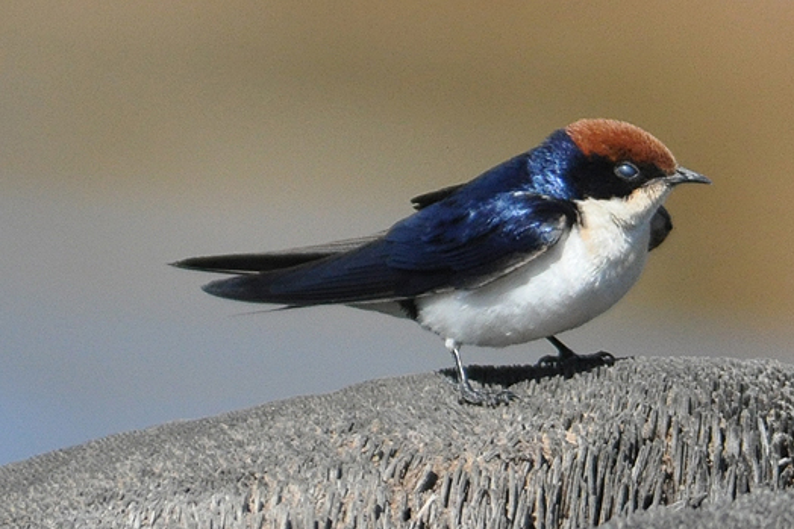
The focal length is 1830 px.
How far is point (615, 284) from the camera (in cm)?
40.8
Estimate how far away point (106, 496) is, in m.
0.366
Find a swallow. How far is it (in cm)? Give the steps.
Position in the image: (493, 247)
Edge pixels: (211, 293), (706, 179)
Size in the image = sqrt((706 - 211)^2 + (293 - 179)^2) = 508 px
Actual size ≈ 11.5 cm
Distance = focal length * actual size / size in the image = 1830 * 11.5 / 508 = 41.4 cm
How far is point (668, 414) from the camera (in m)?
0.347
